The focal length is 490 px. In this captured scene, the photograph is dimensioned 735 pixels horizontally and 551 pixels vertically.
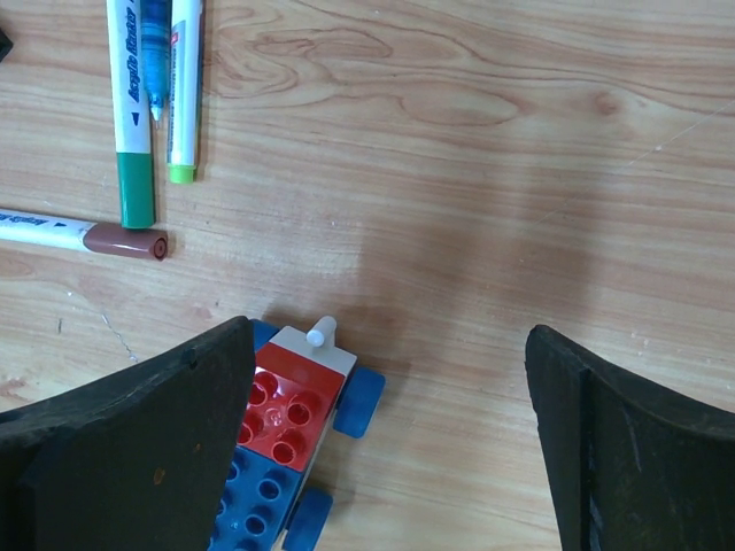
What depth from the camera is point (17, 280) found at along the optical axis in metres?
0.24

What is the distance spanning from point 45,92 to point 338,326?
156 millimetres

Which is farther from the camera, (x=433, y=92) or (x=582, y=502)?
(x=433, y=92)

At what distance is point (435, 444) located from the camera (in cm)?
21.2

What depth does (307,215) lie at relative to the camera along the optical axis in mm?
202

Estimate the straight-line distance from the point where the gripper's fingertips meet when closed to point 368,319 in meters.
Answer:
0.06

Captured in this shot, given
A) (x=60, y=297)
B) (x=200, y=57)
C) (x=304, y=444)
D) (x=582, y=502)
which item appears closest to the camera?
(x=582, y=502)

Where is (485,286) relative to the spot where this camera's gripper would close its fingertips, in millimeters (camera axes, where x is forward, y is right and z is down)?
(43, 40, -13)

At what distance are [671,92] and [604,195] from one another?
4.2 centimetres

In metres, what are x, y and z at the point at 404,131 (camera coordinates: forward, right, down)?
(0.187, 0.015, -0.055)

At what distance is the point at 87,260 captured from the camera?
0.745ft

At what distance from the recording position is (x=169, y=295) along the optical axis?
22.3cm

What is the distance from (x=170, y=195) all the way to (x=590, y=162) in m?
0.17

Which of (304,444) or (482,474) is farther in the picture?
(482,474)

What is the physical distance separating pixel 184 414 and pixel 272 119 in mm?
127

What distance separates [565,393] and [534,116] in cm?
11.0

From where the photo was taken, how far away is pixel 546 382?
4.83 inches

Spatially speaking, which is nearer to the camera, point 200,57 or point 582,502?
point 582,502

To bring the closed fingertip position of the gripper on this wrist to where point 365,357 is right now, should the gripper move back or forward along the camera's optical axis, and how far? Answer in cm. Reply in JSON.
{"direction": "forward", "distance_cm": 6.0}

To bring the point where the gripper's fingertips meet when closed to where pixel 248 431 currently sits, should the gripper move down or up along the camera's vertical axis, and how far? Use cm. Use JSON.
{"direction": "down", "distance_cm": 3.5}

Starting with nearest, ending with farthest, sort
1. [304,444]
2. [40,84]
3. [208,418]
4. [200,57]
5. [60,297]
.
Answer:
1. [208,418]
2. [304,444]
3. [200,57]
4. [40,84]
5. [60,297]

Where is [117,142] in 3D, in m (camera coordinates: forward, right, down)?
(0.201, -0.098, -0.052)

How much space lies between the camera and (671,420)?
6.9 centimetres

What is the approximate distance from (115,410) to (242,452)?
0.10 m

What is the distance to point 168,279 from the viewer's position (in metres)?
0.22

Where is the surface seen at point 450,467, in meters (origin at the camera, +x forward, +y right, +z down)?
(0.213, 0.037, 0.084)

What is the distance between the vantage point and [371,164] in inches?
7.55
